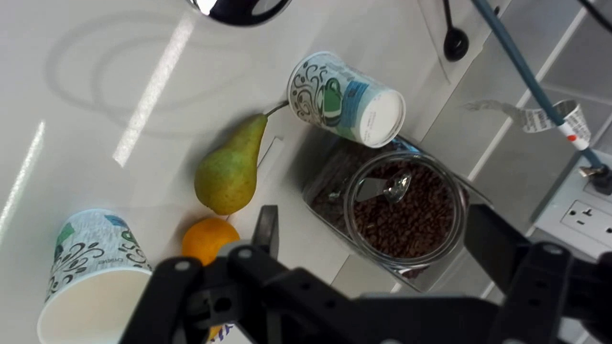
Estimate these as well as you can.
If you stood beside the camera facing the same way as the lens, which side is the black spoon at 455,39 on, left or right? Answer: right
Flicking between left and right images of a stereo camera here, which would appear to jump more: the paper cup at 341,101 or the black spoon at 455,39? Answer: the paper cup
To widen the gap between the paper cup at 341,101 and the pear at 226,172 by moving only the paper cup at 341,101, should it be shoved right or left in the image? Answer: right
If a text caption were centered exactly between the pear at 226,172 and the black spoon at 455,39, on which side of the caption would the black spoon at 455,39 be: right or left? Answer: right
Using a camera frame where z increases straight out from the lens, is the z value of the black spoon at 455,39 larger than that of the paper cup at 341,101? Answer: yes
